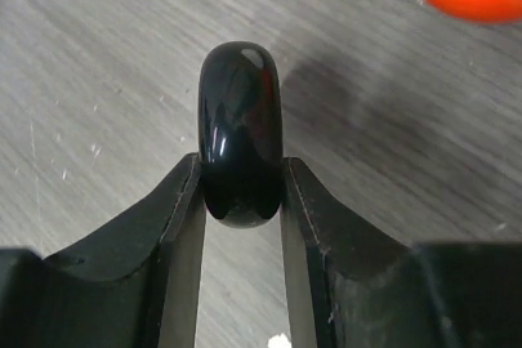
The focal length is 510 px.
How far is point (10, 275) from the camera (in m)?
0.036
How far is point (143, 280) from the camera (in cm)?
6.4
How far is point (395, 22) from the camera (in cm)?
14.8
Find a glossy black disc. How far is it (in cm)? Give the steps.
Location: (240, 129)
Edges: (241, 41), (241, 227)
Size in pixels = 227 - 41 = 186 px
Actual size ≈ 4.6 cm
Distance from the camera = focal length × actual size / size in pixels = 510 × 4.6 / 186 = 12.6 cm
